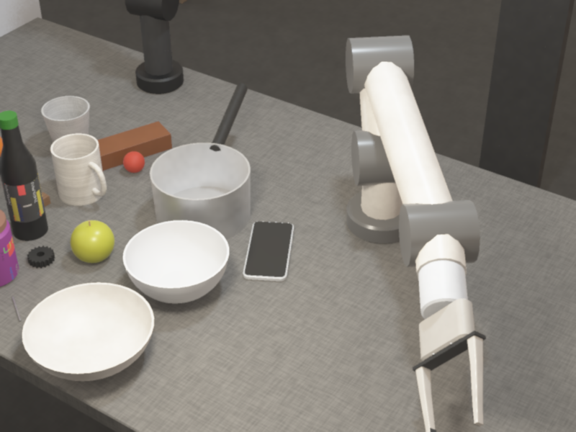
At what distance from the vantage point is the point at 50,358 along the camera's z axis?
4.788 ft

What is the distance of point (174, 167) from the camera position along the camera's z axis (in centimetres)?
176.5

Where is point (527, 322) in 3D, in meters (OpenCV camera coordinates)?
(0.368, 0.163, 1.532)

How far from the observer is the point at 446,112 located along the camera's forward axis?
3.32 meters

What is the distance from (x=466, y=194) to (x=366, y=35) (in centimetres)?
207.1

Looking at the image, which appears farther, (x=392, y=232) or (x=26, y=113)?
(x=26, y=113)

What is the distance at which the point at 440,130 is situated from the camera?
3236 millimetres

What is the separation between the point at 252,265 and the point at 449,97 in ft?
6.35

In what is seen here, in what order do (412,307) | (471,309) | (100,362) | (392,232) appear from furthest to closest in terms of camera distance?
(392,232), (412,307), (100,362), (471,309)

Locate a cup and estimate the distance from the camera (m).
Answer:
(66, 116), 1.927 m

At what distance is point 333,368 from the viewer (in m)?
1.46

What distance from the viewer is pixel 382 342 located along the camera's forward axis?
1499mm

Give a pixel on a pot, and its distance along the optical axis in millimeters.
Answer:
(205, 180), 1804 millimeters

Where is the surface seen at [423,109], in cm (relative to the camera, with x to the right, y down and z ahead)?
(45.5, -35.8, 334.3)

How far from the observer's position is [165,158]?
174.0cm

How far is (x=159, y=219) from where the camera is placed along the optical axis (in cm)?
170.5

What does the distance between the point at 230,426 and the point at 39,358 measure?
0.30m

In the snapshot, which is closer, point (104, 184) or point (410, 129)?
point (410, 129)

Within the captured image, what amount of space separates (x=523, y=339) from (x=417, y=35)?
242.3 centimetres
